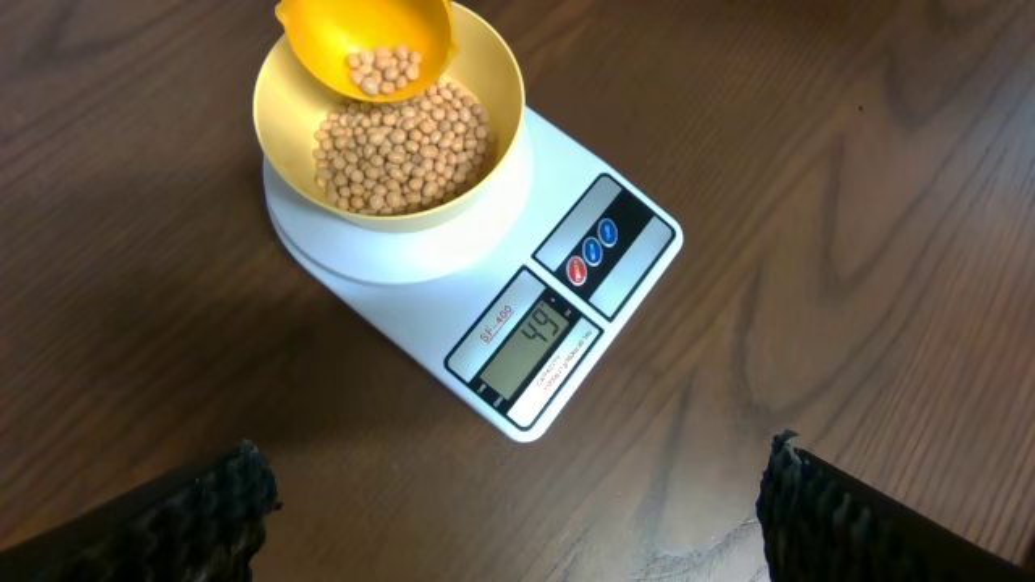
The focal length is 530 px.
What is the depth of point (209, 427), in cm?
26.8
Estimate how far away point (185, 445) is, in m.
0.265
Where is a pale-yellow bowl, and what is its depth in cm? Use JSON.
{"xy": [494, 97], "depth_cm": 26.4}
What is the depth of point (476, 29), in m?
0.251
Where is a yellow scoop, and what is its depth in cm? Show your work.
Pixel: (364, 41)
Edge pixels: (295, 51), (455, 51)
Apparent size = 455 - 295 = 160 px
Real size: about 7.1 cm
Distance from the camera = focal length * real size / apparent size = 530 * 7.1 / 160 = 23.5 cm
